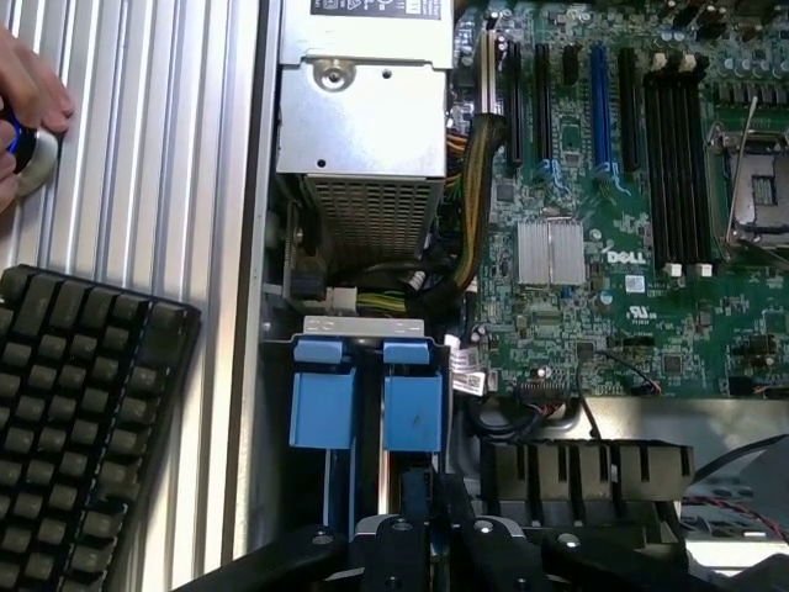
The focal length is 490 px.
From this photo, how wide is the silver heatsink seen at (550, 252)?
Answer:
4.3 centimetres
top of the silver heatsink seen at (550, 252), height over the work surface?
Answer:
2.5 centimetres
